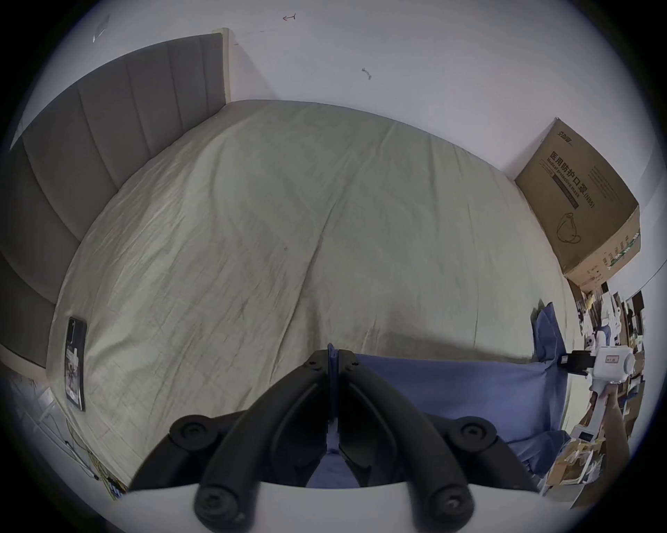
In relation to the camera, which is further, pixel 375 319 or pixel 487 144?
pixel 487 144

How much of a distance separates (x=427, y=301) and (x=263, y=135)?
0.514m

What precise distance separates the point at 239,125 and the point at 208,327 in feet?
1.843

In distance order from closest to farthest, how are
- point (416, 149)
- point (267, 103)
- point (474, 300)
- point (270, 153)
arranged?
1. point (474, 300)
2. point (270, 153)
3. point (416, 149)
4. point (267, 103)

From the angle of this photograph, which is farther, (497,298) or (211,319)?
(497,298)

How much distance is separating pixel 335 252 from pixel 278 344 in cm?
13.7

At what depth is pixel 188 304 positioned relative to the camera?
7.65 inches

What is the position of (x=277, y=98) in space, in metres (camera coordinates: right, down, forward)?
(-0.242, -0.727, 0.623)

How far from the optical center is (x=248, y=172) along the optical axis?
32.1 centimetres

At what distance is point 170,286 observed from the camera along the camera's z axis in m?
0.199

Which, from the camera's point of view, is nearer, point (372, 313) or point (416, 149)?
point (372, 313)

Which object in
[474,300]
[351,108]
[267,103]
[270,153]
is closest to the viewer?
[474,300]

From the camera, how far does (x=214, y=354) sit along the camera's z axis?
0.574 ft

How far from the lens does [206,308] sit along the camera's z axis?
19.7 centimetres

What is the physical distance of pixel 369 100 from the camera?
0.608m

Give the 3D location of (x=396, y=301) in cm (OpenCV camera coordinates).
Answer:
(8.0, 4.4, 24.1)

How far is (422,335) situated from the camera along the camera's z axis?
0.224m

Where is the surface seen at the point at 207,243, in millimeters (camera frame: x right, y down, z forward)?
(-176, -34, 238)

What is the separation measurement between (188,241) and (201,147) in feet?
1.044

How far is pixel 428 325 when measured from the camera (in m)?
0.232

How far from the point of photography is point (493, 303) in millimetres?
268

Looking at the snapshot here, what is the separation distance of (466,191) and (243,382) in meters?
0.618

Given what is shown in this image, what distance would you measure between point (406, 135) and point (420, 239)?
49.2 centimetres
